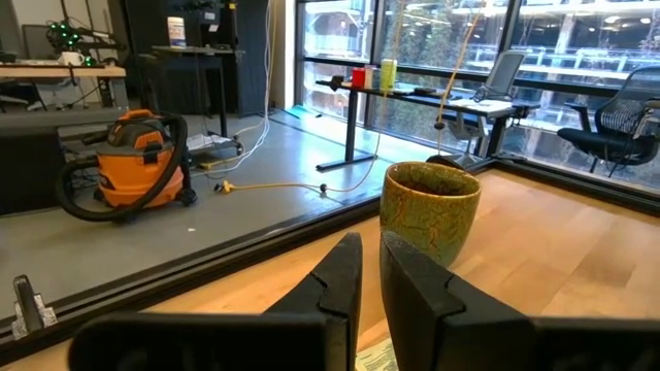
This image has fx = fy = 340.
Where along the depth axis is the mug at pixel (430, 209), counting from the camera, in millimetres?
319 millimetres

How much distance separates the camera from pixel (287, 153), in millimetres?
3745 millimetres

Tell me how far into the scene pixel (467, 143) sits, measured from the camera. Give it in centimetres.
295.1 centimetres

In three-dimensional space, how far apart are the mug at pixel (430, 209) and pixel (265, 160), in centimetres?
327.5 centimetres

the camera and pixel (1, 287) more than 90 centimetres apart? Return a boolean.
True

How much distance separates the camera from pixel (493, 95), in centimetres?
281.5 centimetres

